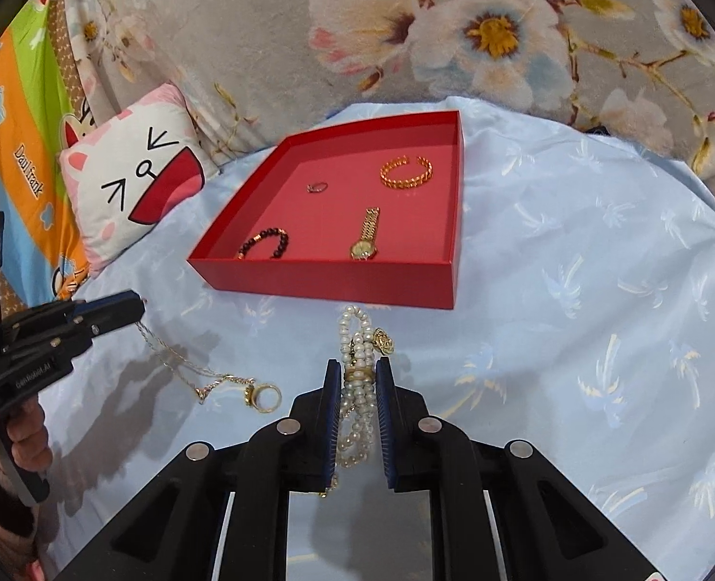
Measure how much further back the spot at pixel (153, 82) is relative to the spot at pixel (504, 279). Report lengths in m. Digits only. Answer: 0.277
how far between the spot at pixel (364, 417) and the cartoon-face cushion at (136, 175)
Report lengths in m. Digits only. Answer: 0.621
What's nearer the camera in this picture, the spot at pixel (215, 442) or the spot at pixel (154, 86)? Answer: spot at pixel (215, 442)
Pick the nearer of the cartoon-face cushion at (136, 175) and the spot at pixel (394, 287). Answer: spot at pixel (394, 287)
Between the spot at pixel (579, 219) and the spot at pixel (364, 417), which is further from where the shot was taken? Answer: spot at pixel (579, 219)
